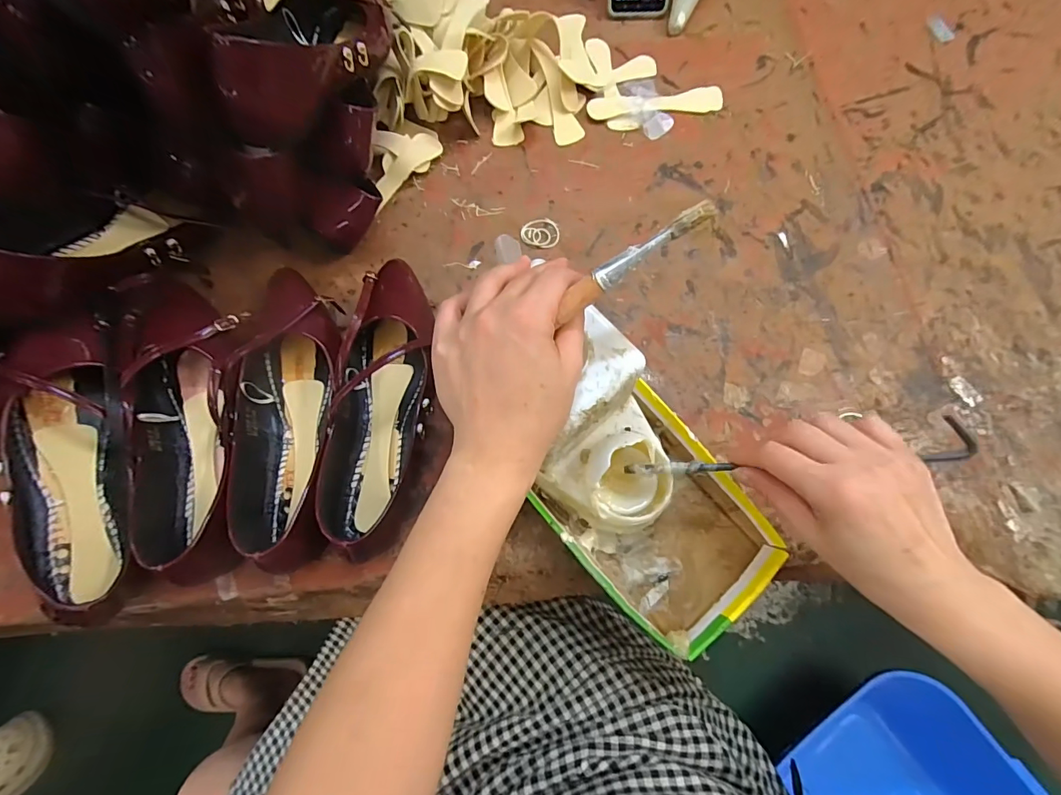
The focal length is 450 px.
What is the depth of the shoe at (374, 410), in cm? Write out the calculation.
Edge pixels: (405, 263), (353, 561)
Physical span across the view ≈ 25.8 cm
Span in pixels = sqrt((405 - 353)^2 + (561 - 263)^2) = 303 px
Distance = focal length * physical span / span in pixels = 450 * 25.8 / 303 = 38.3 cm
